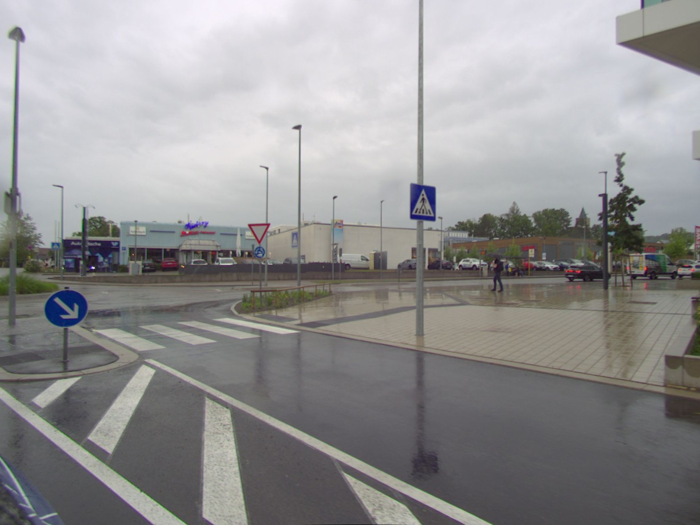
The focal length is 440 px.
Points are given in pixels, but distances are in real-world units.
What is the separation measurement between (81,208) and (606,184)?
44.8m

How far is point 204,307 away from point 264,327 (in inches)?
1237

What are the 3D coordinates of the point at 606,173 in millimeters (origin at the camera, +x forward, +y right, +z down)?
(32326, 19239, -6496)

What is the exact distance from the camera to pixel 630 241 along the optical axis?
2500 centimetres

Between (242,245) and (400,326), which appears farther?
(242,245)

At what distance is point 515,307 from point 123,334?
32.7ft

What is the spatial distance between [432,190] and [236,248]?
180 feet

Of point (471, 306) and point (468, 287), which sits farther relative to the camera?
point (468, 287)

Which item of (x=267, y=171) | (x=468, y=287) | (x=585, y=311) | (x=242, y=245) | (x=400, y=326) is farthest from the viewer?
(x=242, y=245)

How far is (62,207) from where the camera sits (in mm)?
39236

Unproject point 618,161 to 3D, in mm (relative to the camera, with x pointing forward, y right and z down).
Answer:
(25166, 15671, -5717)

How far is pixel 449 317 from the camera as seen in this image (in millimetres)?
11007

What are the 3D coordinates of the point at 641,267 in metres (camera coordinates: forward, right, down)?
(42.49, 28.79, 0.47)

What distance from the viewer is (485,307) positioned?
12529mm

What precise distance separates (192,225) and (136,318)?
21874 mm

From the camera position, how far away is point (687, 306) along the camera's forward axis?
11.6 m

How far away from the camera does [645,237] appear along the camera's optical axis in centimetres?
2495

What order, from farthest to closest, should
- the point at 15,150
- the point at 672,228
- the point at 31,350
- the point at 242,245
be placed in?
the point at 672,228, the point at 242,245, the point at 15,150, the point at 31,350

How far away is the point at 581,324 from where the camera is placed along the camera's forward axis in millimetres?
9236

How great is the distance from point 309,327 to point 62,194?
38.4m

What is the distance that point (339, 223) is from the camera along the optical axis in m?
62.4

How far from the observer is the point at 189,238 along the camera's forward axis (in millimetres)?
58687

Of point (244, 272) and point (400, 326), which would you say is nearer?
point (400, 326)
